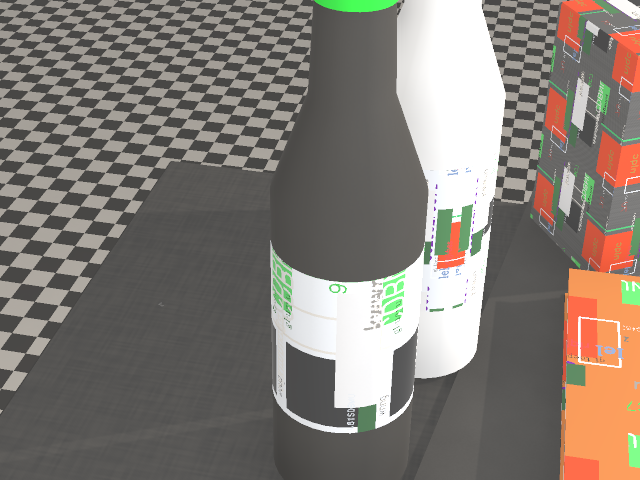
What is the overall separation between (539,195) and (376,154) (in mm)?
272

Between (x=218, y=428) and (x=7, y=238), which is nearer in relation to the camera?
(x=218, y=428)

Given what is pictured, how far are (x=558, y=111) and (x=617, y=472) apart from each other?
219mm

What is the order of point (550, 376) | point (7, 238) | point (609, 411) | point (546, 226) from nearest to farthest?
point (609, 411) → point (550, 376) → point (546, 226) → point (7, 238)

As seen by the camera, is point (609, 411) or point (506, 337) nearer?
point (609, 411)

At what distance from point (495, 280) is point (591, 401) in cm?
12.4

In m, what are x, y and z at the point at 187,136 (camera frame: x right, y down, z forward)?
(-0.261, -0.204, 2.233)

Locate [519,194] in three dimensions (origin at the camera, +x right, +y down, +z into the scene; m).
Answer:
(0.364, -0.083, 2.065)

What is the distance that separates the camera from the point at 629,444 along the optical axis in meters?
0.484

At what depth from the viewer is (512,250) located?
2.089ft

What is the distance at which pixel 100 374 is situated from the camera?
54.8 centimetres

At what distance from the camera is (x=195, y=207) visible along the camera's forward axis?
676 millimetres

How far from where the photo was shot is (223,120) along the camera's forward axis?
229.1 centimetres

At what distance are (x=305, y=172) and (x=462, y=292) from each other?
0.474 ft

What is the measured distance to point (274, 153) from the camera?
218.0 cm

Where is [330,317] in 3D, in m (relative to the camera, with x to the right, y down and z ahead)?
(0.004, 0.029, 0.426)

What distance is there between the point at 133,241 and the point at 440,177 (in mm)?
228

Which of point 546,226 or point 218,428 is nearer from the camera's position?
point 218,428

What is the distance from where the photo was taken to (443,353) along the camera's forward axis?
1.764 feet

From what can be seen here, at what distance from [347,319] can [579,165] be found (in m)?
0.228

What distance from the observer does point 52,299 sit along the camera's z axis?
1.780 m

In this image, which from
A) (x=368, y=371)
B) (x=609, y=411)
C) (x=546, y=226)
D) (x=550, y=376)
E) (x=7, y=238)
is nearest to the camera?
(x=368, y=371)

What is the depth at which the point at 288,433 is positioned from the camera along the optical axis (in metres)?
0.472
